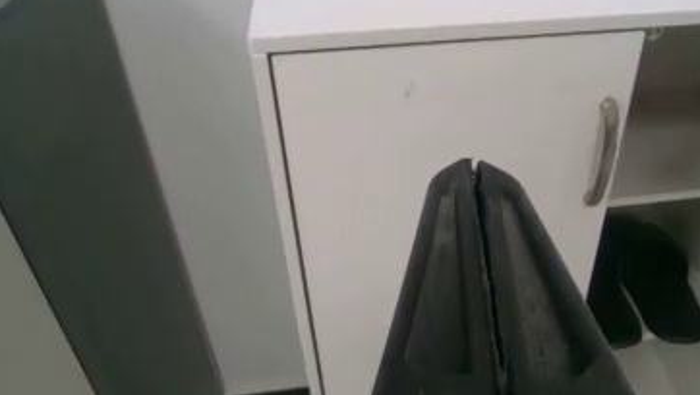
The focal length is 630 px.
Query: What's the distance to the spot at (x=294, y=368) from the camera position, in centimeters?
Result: roughly 111.7 centimeters
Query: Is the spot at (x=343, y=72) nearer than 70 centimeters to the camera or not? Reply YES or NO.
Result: YES
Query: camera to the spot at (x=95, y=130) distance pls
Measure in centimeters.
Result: roughly 67.7 centimeters
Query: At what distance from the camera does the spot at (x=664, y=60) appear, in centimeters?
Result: roughly 78.9 centimeters
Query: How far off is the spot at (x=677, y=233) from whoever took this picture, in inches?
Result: roughly 34.9 inches
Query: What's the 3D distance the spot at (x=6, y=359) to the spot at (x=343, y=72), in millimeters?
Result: roughly 413 millimeters
